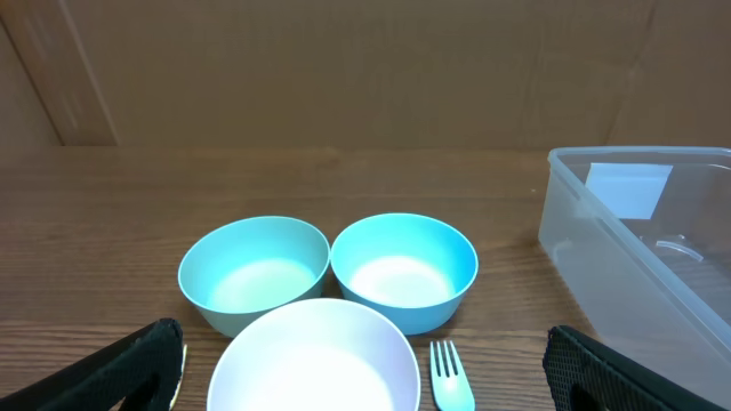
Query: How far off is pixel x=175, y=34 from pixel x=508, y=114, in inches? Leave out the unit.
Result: 20.0
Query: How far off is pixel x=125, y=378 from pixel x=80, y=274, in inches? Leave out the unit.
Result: 14.2
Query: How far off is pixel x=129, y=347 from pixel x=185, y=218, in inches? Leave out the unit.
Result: 15.5
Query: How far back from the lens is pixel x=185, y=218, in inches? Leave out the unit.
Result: 17.0
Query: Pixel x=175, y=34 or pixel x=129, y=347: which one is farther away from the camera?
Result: pixel x=175, y=34
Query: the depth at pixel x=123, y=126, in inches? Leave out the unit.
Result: 23.7
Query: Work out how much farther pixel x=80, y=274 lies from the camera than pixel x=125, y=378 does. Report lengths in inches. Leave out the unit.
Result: 11.0
